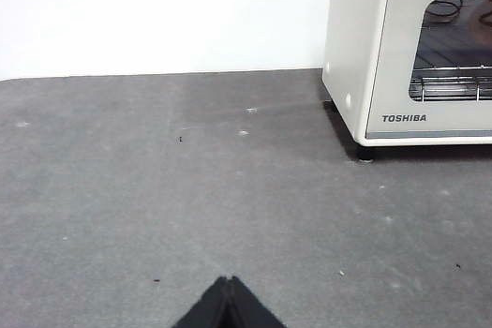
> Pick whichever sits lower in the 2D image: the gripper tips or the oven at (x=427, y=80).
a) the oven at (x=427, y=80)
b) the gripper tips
b
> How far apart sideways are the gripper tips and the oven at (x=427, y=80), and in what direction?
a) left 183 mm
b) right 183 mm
b
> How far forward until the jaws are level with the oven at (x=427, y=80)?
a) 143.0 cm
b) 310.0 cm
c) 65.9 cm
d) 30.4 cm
d
